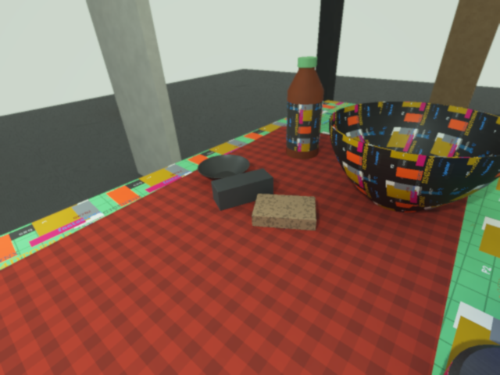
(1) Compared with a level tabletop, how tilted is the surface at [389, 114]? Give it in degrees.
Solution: 76°
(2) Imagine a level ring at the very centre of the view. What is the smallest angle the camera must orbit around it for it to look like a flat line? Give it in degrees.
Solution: 31°
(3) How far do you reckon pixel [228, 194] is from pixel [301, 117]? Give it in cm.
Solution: 19.2cm
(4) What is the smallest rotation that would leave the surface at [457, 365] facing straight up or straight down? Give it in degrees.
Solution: 45°
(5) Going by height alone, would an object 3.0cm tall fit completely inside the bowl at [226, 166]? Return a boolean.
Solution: False
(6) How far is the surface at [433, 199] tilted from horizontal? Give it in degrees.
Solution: 57°
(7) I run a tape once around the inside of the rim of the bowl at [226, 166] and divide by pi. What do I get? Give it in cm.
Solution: 8.0cm
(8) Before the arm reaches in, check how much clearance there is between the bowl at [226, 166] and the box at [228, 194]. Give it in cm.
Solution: 1.3cm
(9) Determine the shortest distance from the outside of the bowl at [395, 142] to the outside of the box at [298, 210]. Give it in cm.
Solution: 4.8cm
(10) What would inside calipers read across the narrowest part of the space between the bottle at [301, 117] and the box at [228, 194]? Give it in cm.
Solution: 11.0cm
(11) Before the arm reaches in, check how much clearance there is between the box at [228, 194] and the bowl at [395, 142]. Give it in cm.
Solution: 8.5cm
